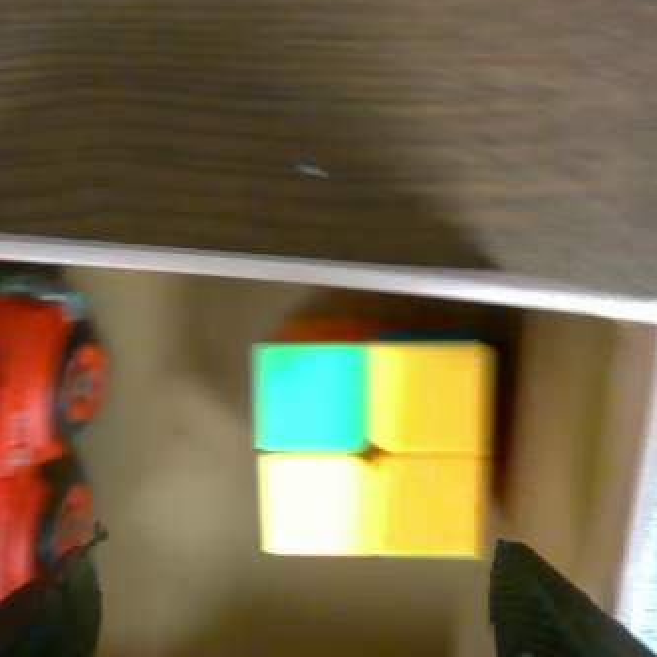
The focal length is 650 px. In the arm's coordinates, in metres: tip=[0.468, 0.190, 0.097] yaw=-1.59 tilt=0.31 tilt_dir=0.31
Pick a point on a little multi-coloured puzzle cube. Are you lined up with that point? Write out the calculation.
Little multi-coloured puzzle cube: pixel (374, 409)
Where the gripper would land: (302, 469)
Gap right in the picture ≈ 0.016 m
Gap up in the picture ≈ 0.014 m
Picture right, in the arm's axes = (cos(yaw), sin(yaw)) = (cos(-1.59), sin(-1.59)) = (-0.019, -1.000)
Picture up, in the arm's axes = (-sin(yaw), cos(yaw)) = (1.000, -0.019)
Move = gap right × picture right + gap up × picture up = 0.016 × (-0.019, -1.000) + 0.014 × (1.000, -0.019) = (0.014, -0.016) m
Target = tip + move = (0.468, 0.190) + (0.014, -0.016) = (0.482, 0.174) m
Distance to move = √(0.014² + (-0.016)²) = 0.021 m
Lined up (within 0.02 m)? 0.021 ≥ 0.02, so no
